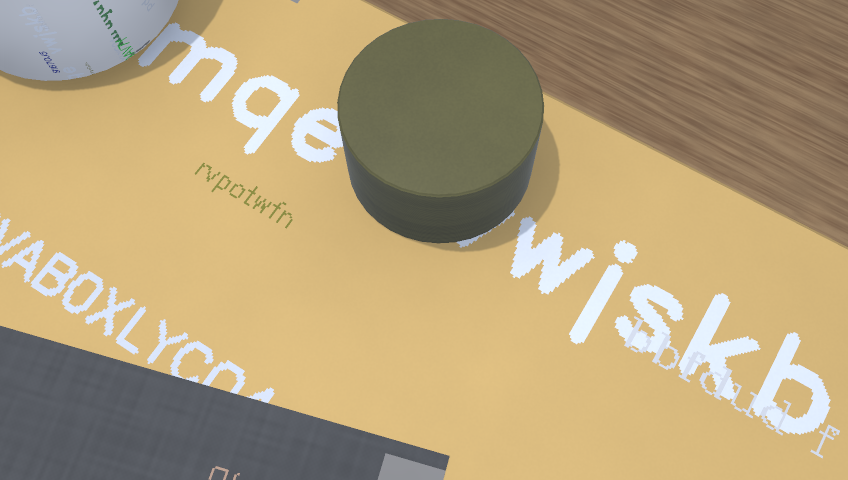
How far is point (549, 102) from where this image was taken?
0.918 feet

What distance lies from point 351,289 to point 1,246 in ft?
0.352

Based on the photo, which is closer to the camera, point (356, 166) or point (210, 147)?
point (356, 166)

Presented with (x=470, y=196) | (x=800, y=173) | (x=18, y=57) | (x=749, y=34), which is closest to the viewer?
(x=470, y=196)

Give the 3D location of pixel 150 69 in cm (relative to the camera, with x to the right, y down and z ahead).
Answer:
(-9.0, -5.6, 28.6)

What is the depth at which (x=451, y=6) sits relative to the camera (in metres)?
1.243

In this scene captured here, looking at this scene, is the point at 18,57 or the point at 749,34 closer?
the point at 18,57

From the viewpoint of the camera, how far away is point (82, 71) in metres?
0.276

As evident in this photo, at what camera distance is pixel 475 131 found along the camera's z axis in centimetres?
23.8

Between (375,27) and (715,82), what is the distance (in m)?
0.999

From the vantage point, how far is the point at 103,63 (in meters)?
0.276

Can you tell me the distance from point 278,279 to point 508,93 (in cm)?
8.6

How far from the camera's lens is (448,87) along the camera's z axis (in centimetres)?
24.4

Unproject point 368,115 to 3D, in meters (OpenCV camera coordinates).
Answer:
(-0.015, -0.034, 0.240)

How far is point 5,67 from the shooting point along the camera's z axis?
0.276 metres

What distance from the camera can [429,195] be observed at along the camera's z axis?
0.231 m

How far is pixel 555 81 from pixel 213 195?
0.978 m

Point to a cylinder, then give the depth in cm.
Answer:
(440, 129), 23.8 cm
